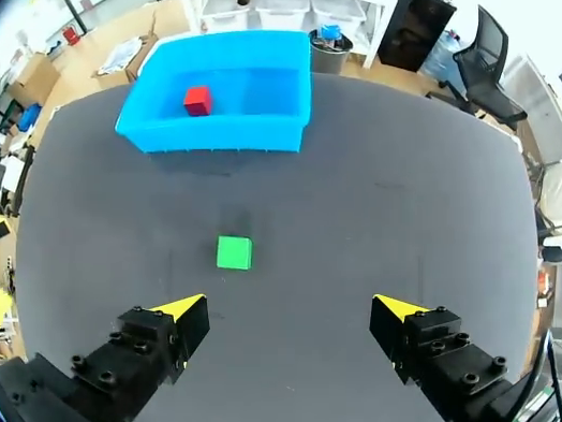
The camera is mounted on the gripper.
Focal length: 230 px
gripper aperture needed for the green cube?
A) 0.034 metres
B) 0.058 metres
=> A
